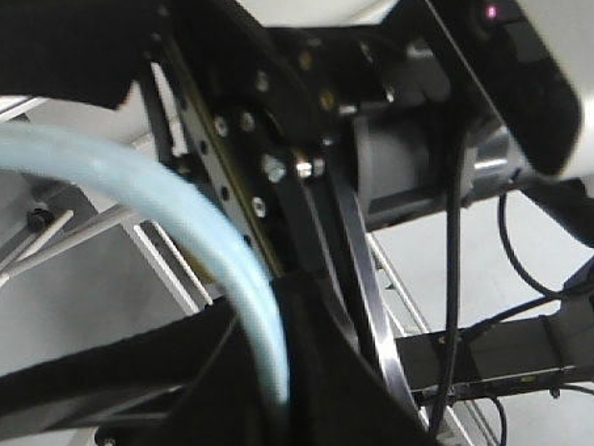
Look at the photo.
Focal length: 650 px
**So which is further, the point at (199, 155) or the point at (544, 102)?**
The point at (199, 155).

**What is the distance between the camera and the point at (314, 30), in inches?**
7.4 inches.

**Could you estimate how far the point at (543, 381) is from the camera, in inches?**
18.7 inches.

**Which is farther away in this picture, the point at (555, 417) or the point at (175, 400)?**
The point at (555, 417).

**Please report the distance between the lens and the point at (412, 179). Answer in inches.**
7.5 inches.

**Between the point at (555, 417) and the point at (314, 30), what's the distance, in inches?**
51.3 inches.

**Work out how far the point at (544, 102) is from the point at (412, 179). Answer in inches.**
1.9 inches.

